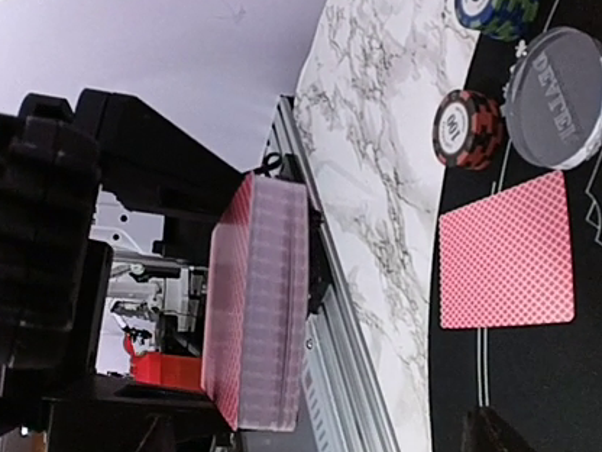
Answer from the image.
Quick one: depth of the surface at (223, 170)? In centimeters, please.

15.3

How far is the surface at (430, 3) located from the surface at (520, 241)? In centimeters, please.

18.2

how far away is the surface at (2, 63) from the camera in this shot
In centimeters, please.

56.4

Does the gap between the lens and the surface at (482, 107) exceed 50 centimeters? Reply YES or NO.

NO.

